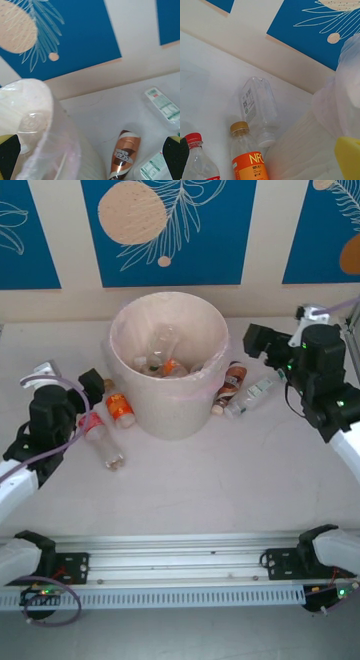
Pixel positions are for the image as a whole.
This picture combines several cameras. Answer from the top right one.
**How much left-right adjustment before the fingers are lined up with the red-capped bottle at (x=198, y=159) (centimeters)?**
left: 9.7 centimeters

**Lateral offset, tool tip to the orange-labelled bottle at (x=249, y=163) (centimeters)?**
left: 1.9 centimeters

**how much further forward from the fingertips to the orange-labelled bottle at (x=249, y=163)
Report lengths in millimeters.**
approx. 104 millimeters

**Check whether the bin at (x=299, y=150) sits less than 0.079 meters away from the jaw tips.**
no

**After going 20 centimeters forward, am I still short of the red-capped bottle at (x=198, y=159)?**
no

